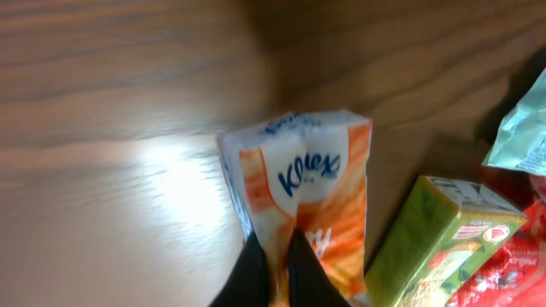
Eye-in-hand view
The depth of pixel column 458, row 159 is 194 mm.
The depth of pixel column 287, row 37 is 144 mm.
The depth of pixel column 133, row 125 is 154 mm.
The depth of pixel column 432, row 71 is 163 mm.
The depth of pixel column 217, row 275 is 213 mm.
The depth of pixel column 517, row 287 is 208 mm.
